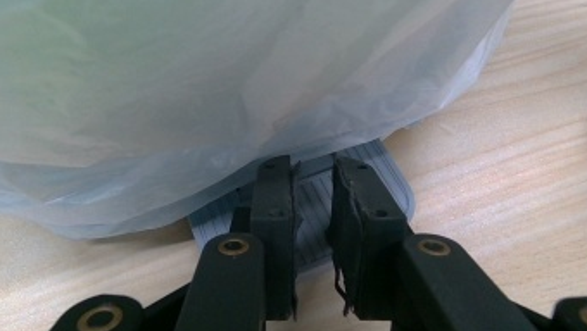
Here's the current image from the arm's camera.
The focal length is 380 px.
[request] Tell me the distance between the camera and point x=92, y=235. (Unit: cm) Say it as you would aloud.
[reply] eleven centimetres
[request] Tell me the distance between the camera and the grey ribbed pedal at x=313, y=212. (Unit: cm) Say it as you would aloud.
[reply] twelve centimetres
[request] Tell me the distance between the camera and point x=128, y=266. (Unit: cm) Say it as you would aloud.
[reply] twelve centimetres
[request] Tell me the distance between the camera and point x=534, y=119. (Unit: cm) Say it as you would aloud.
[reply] sixteen centimetres
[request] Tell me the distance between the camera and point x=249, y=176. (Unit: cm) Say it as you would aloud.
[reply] eleven centimetres
